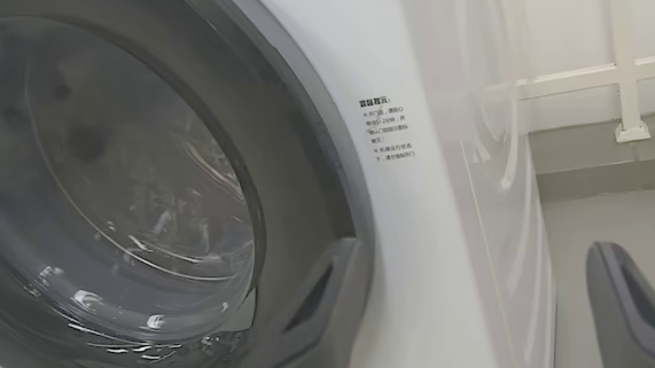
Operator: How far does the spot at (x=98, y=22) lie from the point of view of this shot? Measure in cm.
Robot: 41
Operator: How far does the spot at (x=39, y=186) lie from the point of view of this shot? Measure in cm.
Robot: 61
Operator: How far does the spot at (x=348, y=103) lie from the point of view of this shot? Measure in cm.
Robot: 38
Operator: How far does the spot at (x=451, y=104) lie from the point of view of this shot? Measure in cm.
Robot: 40
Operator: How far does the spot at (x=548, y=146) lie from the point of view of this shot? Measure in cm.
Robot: 117
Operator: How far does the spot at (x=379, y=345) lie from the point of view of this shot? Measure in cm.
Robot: 47
